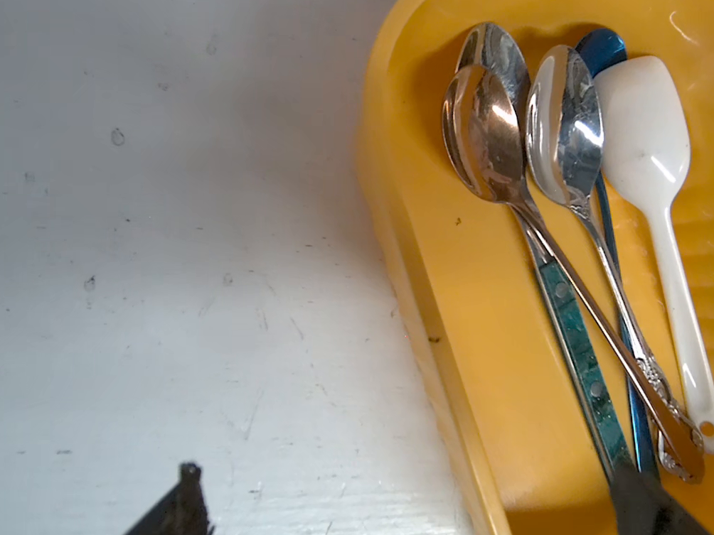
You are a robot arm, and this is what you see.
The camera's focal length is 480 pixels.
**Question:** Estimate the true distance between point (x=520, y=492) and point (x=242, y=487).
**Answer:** 118 millimetres

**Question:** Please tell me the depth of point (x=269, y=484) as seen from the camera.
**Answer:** 192 millimetres

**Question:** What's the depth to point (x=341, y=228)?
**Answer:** 196 millimetres

